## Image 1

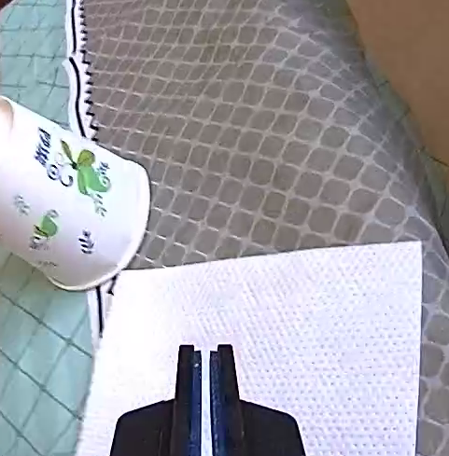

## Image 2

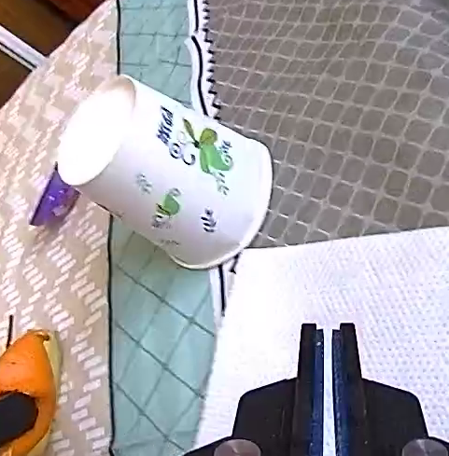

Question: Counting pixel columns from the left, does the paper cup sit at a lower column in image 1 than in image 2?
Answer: Yes

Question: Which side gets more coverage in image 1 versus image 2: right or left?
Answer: Right

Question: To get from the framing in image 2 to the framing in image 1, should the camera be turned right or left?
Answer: Right

